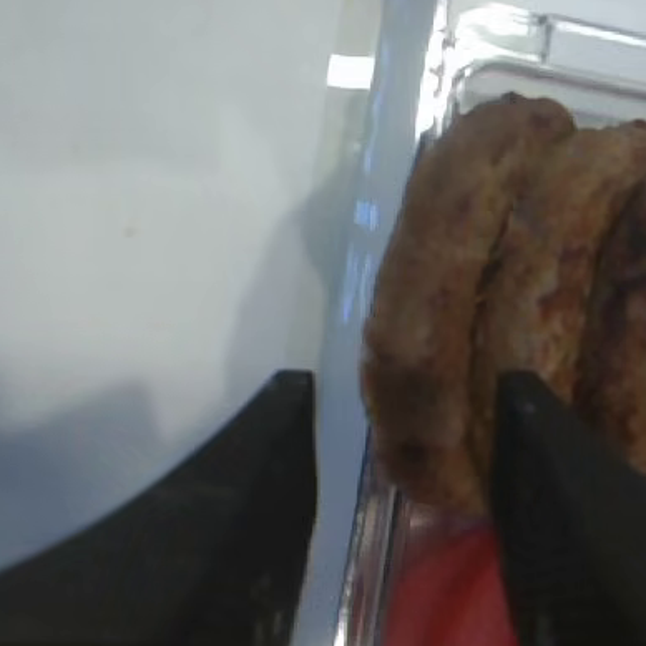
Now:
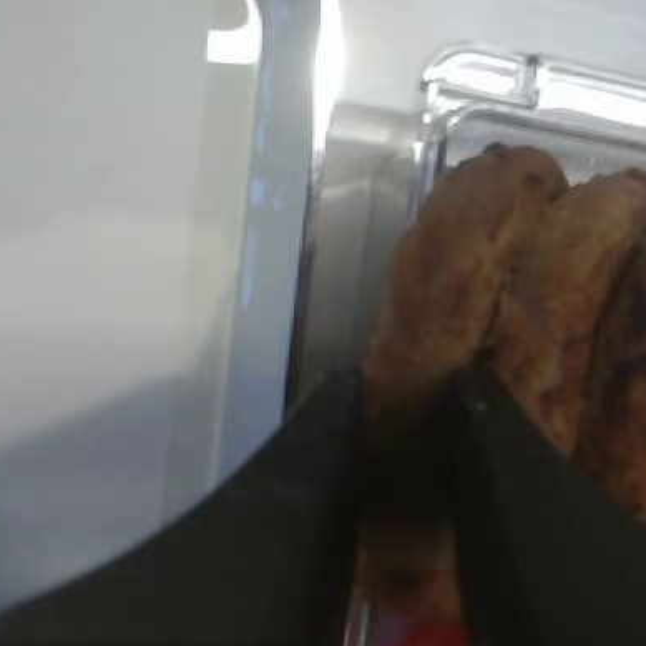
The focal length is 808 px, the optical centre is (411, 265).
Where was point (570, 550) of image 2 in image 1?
on the gripper
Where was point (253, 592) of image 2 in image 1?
on the gripper
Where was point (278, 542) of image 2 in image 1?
on the gripper
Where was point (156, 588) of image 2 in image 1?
on the gripper
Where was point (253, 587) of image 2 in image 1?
on the gripper
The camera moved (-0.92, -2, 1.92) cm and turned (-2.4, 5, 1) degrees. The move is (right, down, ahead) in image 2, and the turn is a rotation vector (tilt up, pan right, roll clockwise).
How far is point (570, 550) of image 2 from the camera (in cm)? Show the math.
Match in image 1: it moves with the camera, so can't triangulate
Estimated depth ≈ 7.0 cm
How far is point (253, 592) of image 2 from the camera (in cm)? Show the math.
Match in image 1: it moves with the camera, so can't triangulate
Estimated depth ≈ 6.1 cm
